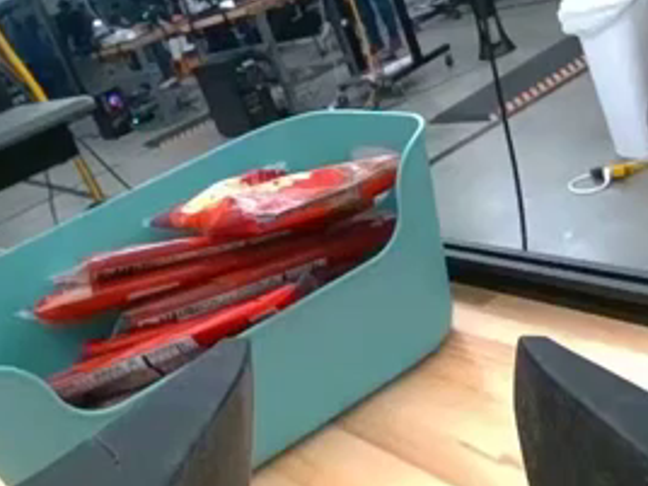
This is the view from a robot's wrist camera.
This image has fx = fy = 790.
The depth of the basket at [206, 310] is 39.4 centimeters.
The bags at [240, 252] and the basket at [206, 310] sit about 4.0 centimeters from each other.
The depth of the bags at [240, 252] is 41.7 centimeters.
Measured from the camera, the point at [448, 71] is 457.8 centimeters away.
